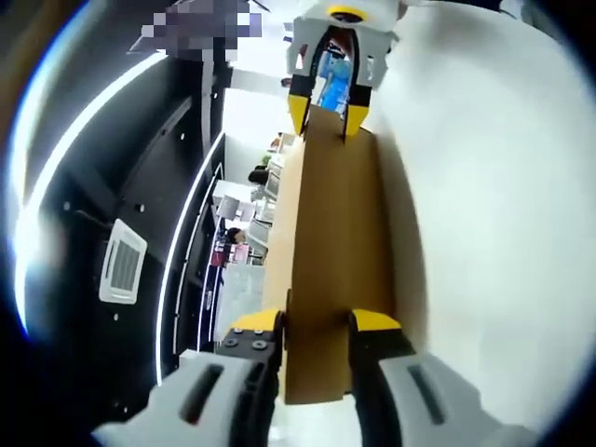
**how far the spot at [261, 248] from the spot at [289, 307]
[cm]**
246.9

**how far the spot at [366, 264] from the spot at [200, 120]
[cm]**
466.1

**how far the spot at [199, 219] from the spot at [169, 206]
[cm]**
157.6

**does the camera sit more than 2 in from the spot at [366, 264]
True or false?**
True.

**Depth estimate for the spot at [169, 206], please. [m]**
2.976

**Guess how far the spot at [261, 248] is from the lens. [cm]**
248.7

